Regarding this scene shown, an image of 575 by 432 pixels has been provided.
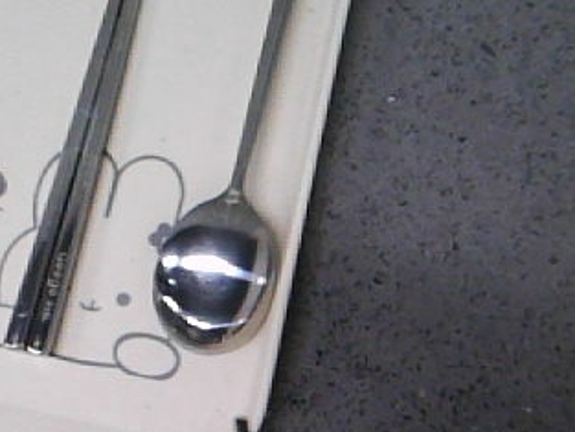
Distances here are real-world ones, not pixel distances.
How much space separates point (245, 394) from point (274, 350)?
18mm

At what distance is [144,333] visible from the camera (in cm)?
27.8

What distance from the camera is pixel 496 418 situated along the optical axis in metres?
0.28

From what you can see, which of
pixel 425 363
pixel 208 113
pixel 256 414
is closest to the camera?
pixel 256 414

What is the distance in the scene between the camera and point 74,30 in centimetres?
30.7

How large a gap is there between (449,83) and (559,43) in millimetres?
40

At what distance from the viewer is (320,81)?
0.30 meters

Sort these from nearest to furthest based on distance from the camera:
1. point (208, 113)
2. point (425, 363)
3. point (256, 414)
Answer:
point (256, 414) → point (425, 363) → point (208, 113)

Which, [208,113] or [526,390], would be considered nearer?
[526,390]

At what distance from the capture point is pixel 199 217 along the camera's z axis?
281 millimetres

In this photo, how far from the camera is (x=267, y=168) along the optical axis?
0.969 feet

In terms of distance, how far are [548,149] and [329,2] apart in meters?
0.09

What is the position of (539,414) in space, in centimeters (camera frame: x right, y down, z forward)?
(7.6, 6.0, 27.8)

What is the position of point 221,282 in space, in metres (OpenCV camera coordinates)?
(-0.020, 0.020, 0.274)

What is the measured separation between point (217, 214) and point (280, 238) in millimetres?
21

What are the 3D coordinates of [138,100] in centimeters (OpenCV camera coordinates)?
(-5.0, -3.8, 30.1)

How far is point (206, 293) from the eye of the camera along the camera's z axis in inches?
10.78

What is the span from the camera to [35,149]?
0.29m

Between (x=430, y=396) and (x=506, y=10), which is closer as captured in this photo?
(x=430, y=396)

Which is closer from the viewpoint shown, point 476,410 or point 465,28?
point 476,410

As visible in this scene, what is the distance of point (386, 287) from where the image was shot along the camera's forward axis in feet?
0.94

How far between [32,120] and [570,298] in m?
0.18

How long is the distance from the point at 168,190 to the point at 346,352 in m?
0.08
